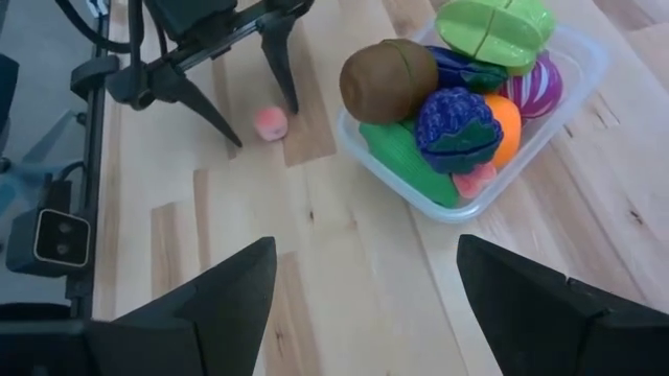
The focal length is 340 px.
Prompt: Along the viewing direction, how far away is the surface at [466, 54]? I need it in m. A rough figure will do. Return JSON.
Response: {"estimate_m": 0.23}

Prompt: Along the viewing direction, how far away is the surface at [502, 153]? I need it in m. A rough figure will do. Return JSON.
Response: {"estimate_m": 0.22}

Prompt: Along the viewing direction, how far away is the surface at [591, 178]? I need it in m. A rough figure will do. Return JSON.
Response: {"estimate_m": 0.25}

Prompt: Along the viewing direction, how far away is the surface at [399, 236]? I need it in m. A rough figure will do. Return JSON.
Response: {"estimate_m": 0.26}

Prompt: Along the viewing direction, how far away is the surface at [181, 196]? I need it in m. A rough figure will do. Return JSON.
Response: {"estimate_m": 0.31}

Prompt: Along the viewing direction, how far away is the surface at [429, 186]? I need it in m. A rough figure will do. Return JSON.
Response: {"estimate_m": 0.23}

